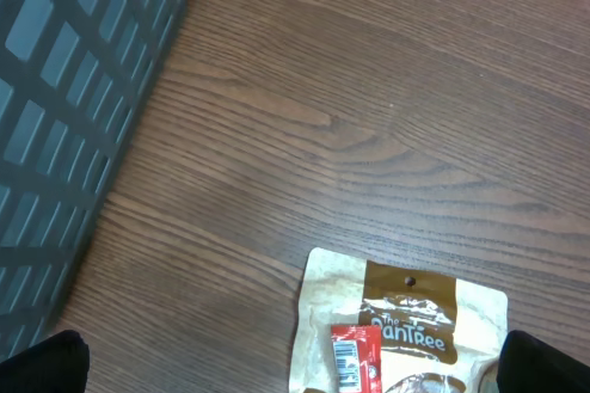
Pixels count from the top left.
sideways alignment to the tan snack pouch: 109 millimetres right
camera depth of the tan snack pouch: 278 millimetres
